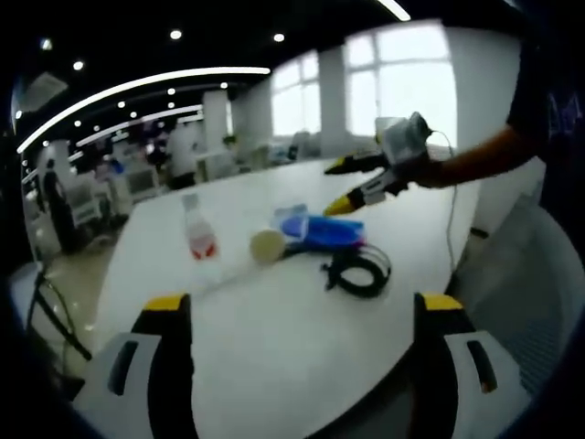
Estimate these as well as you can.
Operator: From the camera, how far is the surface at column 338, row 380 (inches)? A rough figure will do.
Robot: 6 in.
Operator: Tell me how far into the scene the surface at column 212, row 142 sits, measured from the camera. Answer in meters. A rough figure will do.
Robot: 4.97 m.
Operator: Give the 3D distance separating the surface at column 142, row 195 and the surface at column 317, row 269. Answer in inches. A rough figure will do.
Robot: 96 in.
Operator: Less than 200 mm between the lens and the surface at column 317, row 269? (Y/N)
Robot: N.
